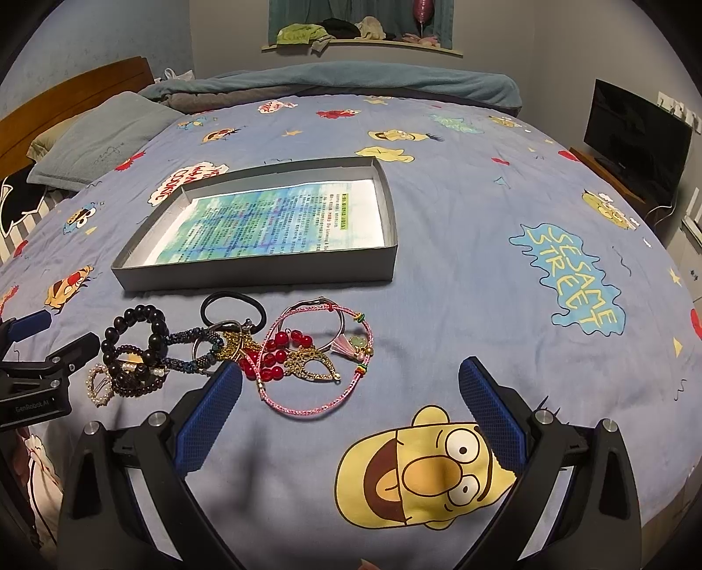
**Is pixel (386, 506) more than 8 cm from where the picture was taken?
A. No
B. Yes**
B.

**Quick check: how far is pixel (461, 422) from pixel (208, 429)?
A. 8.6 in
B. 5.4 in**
B.

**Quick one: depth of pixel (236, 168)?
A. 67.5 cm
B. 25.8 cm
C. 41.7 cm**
C.

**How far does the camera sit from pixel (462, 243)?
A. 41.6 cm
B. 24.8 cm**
B.

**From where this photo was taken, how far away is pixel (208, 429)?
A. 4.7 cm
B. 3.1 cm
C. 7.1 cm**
C.

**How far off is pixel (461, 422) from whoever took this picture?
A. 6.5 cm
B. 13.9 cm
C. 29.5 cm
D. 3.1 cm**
B.

